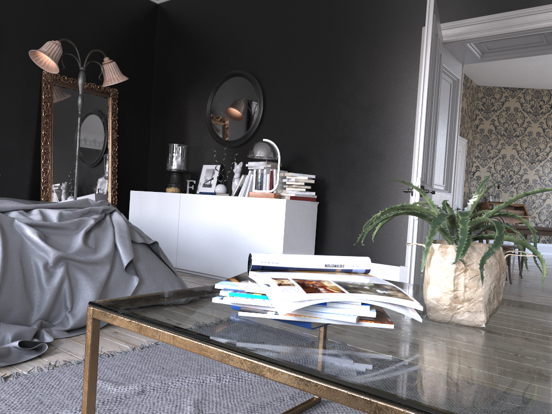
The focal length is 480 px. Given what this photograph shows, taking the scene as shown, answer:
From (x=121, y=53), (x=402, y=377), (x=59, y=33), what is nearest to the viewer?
(x=402, y=377)

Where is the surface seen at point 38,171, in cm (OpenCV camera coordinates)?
(-275, -52, 554)

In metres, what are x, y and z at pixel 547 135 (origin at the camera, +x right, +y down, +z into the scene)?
(6.31, -1.88, 11.10)

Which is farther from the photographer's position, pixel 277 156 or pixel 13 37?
pixel 13 37

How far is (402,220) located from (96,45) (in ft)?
14.3

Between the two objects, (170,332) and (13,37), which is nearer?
(170,332)

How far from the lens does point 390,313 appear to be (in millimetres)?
1237

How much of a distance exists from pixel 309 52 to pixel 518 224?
27.2 ft

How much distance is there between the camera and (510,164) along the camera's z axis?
36.6 ft

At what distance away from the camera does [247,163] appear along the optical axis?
5635 mm

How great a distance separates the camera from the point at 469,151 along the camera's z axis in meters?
10.9

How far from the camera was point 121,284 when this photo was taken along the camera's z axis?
3119mm

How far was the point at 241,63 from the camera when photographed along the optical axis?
572cm

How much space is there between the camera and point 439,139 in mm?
4564

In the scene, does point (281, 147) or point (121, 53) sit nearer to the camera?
point (281, 147)

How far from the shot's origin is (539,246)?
1114 cm

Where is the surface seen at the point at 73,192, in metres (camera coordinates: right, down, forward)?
(-2.43, -0.29, 5.74)

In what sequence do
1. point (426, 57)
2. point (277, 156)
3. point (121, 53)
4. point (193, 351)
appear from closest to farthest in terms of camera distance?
point (193, 351) < point (426, 57) < point (277, 156) < point (121, 53)

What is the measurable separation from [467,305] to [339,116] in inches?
156

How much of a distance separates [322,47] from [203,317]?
14.7 feet

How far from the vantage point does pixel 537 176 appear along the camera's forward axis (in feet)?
36.5

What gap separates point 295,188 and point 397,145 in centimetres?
106

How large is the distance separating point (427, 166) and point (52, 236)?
2.73 meters
